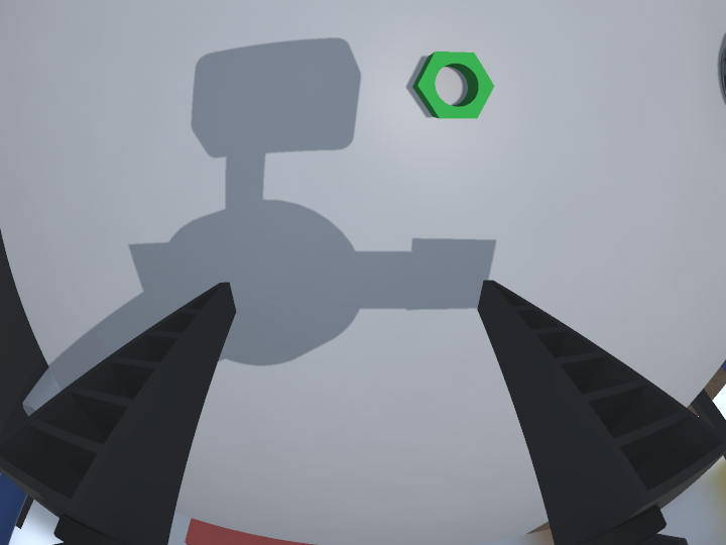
Operator: How far is the fingertip position from the nut? Reply in plain English.
Robot: The separation between the fingertips and the nut measures 0.094 m.
Operator: How far is the fingertip position from point <686, 182>? Reply in plain English.
Robot: The separation between the fingertips and point <686, 182> measures 0.212 m.
Operator: How far is the fingertip position from point <139, 64>? Reply in plain English.
Robot: The separation between the fingertips and point <139, 64> measures 0.144 m.
Operator: How far is the fingertip position from point <528, 97>? Reply in plain English.
Robot: The separation between the fingertips and point <528, 97> measures 0.112 m.
